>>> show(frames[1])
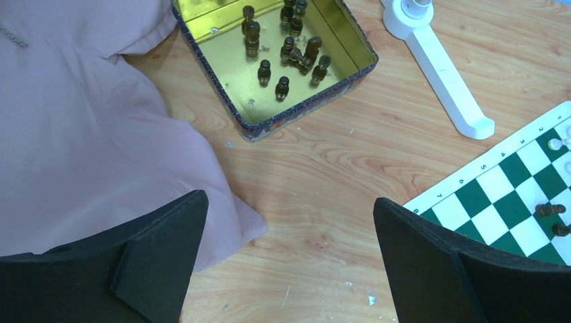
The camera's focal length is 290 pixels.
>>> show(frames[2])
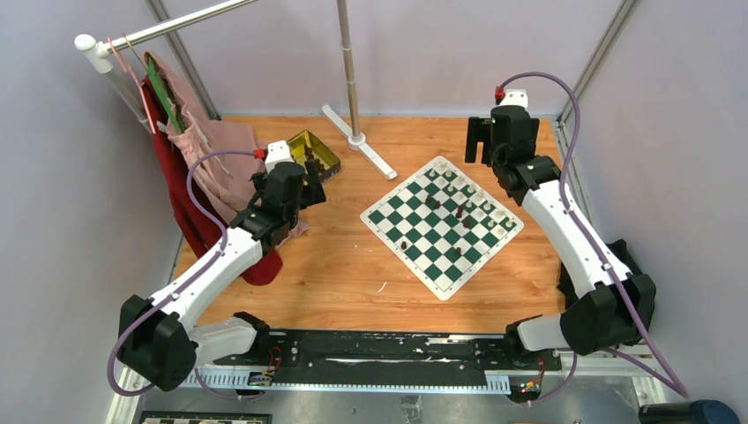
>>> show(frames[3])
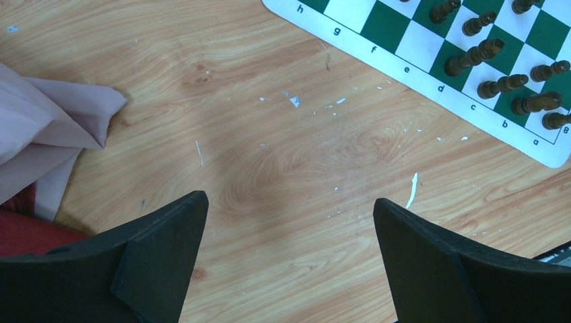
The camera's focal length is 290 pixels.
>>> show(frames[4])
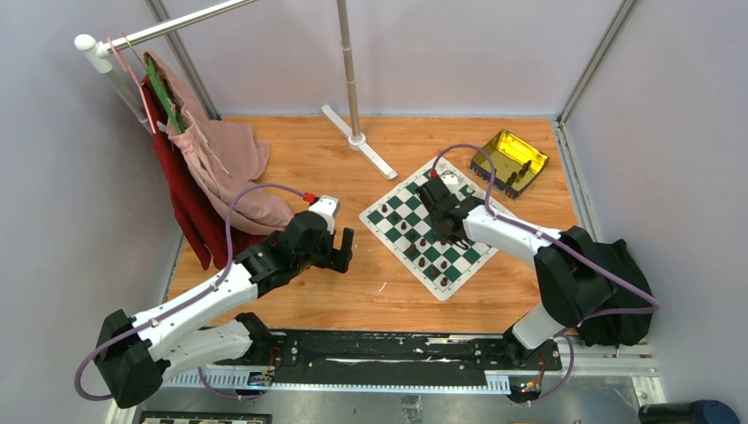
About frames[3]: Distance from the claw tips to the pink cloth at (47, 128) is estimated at 14.8 cm.
